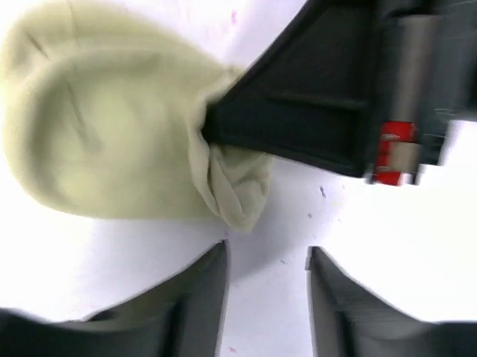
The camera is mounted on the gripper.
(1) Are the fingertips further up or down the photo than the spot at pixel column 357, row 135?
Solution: Down.
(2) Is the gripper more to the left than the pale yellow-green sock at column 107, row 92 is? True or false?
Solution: False.
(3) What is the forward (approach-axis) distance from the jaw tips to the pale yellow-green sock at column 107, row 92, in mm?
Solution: 55 mm.
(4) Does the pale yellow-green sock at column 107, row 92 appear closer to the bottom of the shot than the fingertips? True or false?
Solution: False.
